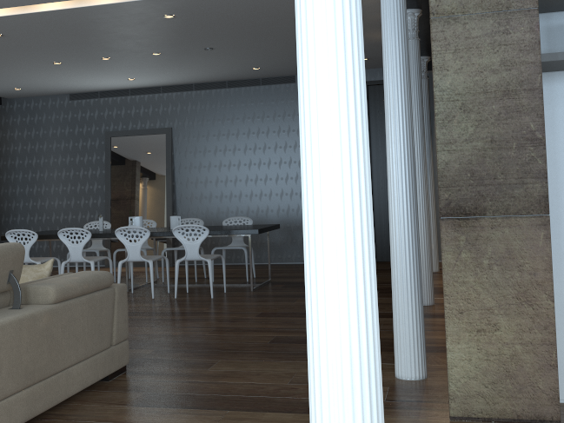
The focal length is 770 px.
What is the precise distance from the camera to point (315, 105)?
1870mm

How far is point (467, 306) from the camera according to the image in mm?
3909

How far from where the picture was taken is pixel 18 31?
8032 millimetres

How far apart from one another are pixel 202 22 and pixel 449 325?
203 inches

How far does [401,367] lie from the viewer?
4790 mm

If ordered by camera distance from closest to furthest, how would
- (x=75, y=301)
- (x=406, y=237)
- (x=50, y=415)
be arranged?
(x=50, y=415) < (x=75, y=301) < (x=406, y=237)

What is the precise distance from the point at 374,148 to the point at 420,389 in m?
7.84

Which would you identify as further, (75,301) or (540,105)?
(75,301)

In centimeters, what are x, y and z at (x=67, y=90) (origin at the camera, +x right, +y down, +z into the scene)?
(-362, -203, 1268)

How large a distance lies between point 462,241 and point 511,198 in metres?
0.31

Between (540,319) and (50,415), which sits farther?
(50,415)

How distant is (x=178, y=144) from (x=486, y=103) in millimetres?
9247

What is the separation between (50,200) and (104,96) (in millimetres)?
2047

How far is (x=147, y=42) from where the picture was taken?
8968 mm

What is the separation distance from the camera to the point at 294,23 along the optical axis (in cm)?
837

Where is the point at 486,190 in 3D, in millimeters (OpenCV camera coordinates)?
(998, -105, 3868)

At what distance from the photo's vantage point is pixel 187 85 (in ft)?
41.4

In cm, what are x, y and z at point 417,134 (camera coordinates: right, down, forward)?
(132, -76, 762)

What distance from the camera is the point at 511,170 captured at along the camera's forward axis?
384 centimetres

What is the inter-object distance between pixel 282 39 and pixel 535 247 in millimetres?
6002

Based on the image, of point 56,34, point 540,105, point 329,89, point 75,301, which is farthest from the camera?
point 56,34

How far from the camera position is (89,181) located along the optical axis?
13.0 meters

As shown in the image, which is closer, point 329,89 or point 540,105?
point 329,89
